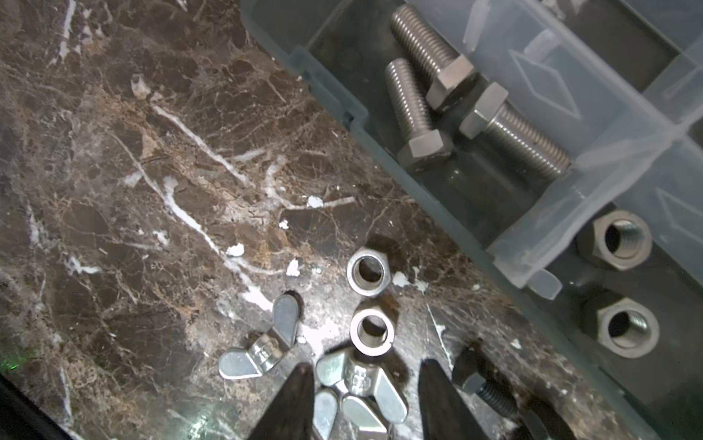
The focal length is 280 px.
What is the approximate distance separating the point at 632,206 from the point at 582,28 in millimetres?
83

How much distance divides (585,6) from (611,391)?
0.518ft

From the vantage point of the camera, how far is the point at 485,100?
0.12 meters

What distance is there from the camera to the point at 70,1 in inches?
7.93

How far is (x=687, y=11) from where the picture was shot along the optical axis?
106 millimetres

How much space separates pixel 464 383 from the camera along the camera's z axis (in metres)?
0.13

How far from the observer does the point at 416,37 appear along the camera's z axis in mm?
131

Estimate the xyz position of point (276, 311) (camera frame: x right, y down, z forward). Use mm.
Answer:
(-43, 49, 166)

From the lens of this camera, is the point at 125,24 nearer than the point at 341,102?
No

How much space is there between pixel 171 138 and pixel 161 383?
15.2 centimetres

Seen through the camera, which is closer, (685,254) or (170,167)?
(685,254)

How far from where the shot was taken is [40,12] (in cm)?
20.8

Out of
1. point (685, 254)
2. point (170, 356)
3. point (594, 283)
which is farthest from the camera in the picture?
point (170, 356)

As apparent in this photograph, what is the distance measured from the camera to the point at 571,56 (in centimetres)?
8.4

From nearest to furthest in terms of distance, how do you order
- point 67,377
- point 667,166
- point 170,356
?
point 667,166 → point 170,356 → point 67,377

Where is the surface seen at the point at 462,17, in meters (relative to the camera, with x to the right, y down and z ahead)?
(0.047, -0.080, 0.114)

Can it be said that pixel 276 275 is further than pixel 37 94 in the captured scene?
No

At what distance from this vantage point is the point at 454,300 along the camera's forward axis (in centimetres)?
14.9

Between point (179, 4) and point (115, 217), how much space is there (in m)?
0.14

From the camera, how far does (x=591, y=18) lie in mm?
127

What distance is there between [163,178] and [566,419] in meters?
0.27

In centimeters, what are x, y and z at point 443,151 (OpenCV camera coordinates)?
(4.2, -2.9, 12.5)

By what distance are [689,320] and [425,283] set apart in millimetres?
123
